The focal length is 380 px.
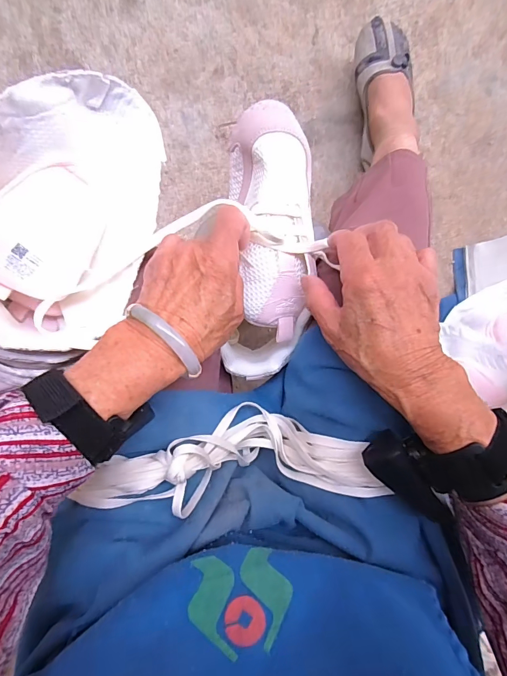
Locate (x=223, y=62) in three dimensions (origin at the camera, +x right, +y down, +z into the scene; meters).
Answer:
(-0.052, -0.472, 0.642)

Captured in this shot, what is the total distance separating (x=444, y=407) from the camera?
238mm

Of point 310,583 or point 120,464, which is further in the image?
point 120,464

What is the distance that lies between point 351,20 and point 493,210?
0.416 metres

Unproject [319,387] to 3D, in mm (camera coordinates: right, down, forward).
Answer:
(56, 42, 321)

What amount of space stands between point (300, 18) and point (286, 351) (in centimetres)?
63.0

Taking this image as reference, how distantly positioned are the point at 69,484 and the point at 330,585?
0.579 ft

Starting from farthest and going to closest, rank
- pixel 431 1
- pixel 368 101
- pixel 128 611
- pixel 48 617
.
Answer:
1. pixel 431 1
2. pixel 368 101
3. pixel 48 617
4. pixel 128 611

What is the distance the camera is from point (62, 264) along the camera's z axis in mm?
318

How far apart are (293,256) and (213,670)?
27.9cm

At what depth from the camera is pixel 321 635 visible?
21.7 cm

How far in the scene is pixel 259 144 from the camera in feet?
0.997

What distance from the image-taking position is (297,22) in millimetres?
645

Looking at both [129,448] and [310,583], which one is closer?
[310,583]

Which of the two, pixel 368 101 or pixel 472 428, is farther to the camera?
pixel 368 101

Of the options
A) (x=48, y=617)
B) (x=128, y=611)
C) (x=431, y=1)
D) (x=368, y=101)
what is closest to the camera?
(x=128, y=611)

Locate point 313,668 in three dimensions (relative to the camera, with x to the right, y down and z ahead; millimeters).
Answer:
(32, 177, 201)

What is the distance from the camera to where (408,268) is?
0.855 feet

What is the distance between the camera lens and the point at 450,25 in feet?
2.140

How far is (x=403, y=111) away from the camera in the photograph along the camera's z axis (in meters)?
0.553

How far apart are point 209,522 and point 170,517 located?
3.1 cm

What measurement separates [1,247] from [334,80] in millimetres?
619

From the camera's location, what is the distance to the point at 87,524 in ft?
1.005
